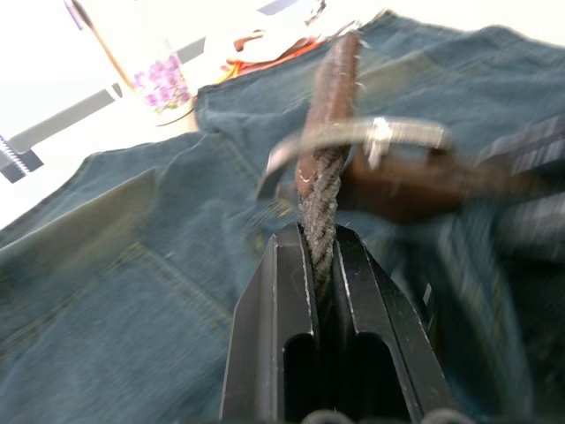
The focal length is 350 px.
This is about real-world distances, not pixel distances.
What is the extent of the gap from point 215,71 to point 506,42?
371mm

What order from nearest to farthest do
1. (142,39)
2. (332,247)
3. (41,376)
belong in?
(332,247) < (41,376) < (142,39)

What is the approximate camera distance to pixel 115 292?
0.686 feet

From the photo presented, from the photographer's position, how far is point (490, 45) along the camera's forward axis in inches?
11.55

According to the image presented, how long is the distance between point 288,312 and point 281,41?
1.562ft

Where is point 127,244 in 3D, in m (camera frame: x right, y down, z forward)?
(-0.106, 0.023, 0.238)

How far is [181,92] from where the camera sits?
16.30 inches

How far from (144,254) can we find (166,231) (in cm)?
2.1

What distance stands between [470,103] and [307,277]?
23.5 centimetres

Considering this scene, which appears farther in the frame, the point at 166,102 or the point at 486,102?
the point at 166,102

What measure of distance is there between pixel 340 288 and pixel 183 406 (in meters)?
0.109

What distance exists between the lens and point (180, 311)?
18.0cm

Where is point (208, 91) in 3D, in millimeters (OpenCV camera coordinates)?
(-90, -148, 430)

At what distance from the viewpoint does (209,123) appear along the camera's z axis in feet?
1.097

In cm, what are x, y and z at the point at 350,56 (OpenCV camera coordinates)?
(2.2, -4.9, 11.0)

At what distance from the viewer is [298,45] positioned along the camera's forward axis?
466 millimetres

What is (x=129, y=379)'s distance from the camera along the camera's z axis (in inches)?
6.25

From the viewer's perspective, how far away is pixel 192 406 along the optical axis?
137 mm

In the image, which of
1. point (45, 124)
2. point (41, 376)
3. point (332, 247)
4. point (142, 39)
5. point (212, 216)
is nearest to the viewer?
point (332, 247)

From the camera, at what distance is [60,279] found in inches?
9.01

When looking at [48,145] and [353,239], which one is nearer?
[353,239]

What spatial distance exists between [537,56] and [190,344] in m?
0.316

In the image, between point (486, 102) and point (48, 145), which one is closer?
point (486, 102)
